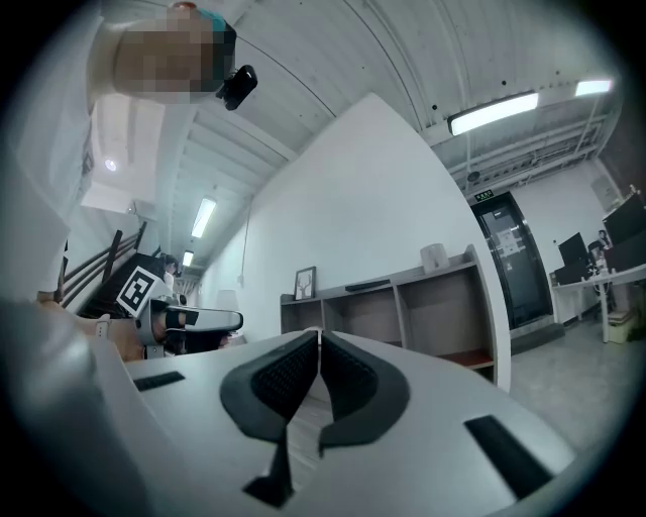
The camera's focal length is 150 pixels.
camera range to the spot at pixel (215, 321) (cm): 16.5
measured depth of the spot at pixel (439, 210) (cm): 51.6
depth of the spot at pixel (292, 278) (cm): 103.5
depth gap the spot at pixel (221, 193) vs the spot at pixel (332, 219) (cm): 110.1
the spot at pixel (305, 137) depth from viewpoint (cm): 145.3
